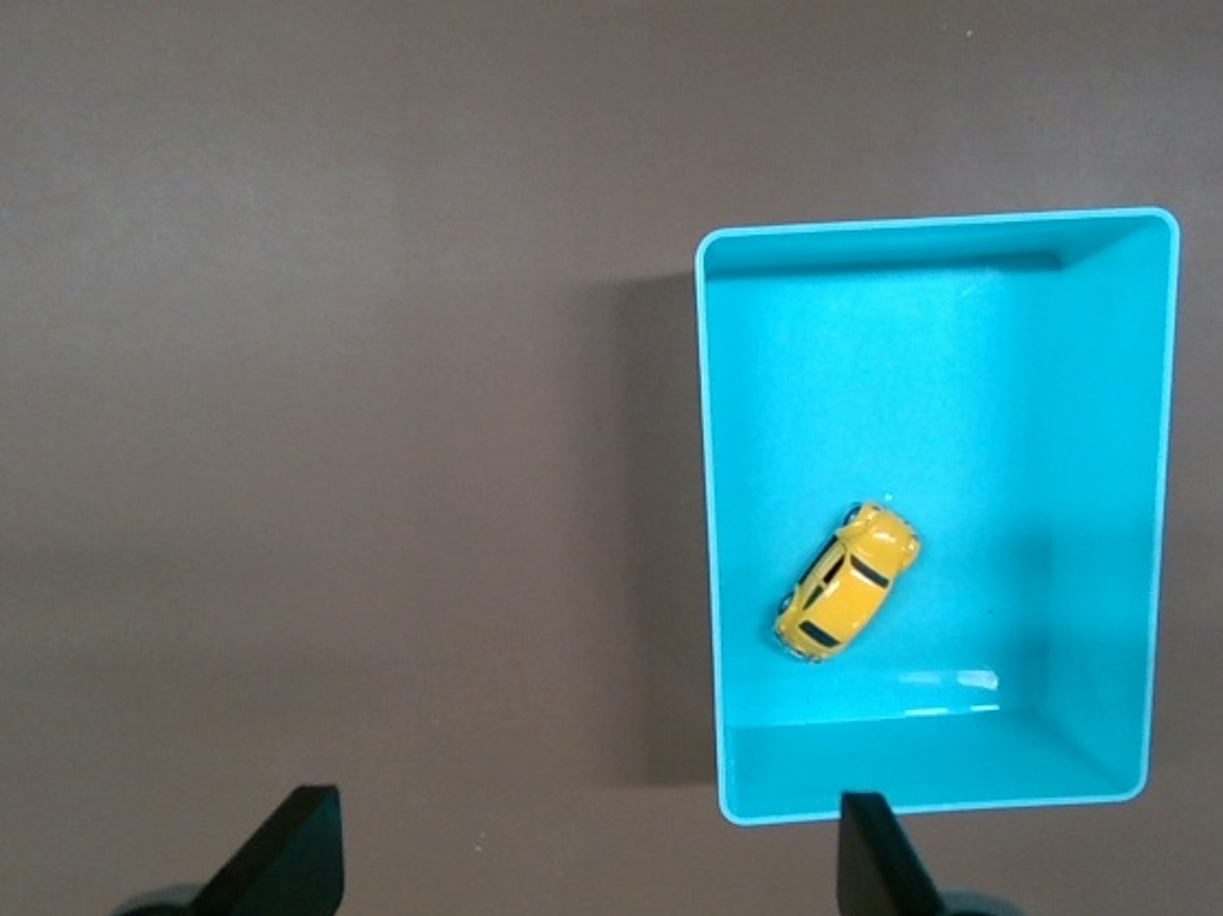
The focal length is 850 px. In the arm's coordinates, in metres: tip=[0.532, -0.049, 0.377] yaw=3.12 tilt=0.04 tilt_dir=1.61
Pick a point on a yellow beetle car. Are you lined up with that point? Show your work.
Yellow beetle car: at (847, 586)
Spot straight below the gripper: (629, 502)
Gap right in the picture ≈ 0.133 m
Gap up in the picture ≈ -0.048 m
Picture right, in the arm's axes = (cos(yaw), sin(yaw)) = (cos(3.12), sin(3.12)) = (-1.000, 0.022)
Picture up, in the arm's axes = (-sin(yaw), cos(yaw)) = (-0.022, -1.000)
Move = gap right × picture right + gap up × picture up = 0.133 × (-1.000, 0.022) + (-0.048) × (-0.022, -1.000) = (-0.132, 0.051) m
New position = tip + move = (0.532, -0.049) + (-0.132, 0.051) = (0.400, 0.002) m
Distance to move = √((-0.132)² + 0.051²) = 0.142 m
Lined up (within 0.02 m)? 0.142 ≥ 0.02, so no
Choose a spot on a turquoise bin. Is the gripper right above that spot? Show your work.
Turquoise bin: at (963, 373)
Spot straight below the gripper: (629, 502)
Gap right in the picture ≈ 0.211 m
Gap up in the picture ≈ 0.079 m
Picture right, in the arm's axes = (cos(yaw), sin(yaw)) = (cos(3.12), sin(3.12)) = (-1.000, 0.022)
Picture up, in the arm's axes = (-sin(yaw), cos(yaw)) = (-0.022, -1.000)
Move = gap right × picture right + gap up × picture up = 0.211 × (-1.000, 0.022) + 0.079 × (-0.022, -1.000) = (-0.213, -0.074) m
New position = tip + move = (0.532, -0.049) + (-0.213, -0.074) = (0.319, -0.123) m
Distance to move = √((-0.213)² + (-0.074)²) = 0.225 m
Lined up (within 0.02 m)? 0.225 ≥ 0.02, so no
